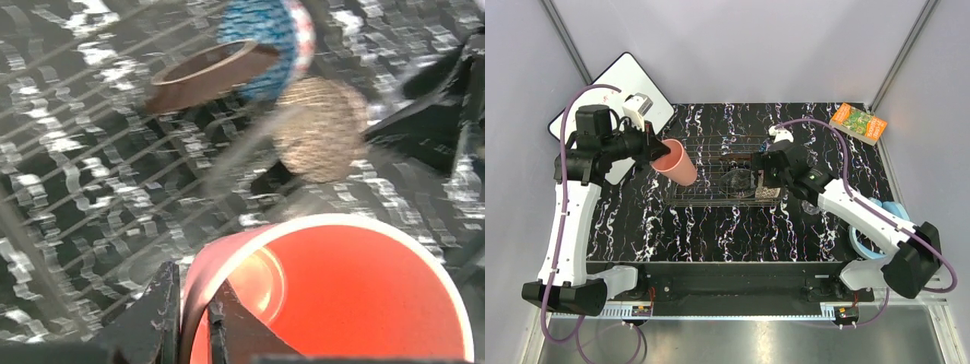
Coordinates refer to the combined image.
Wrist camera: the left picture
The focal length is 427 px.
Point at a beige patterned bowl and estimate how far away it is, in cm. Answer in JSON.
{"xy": [321, 127], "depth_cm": 48.5}
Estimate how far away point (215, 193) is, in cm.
51.3
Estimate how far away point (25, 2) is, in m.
0.50
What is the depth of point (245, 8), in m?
0.47
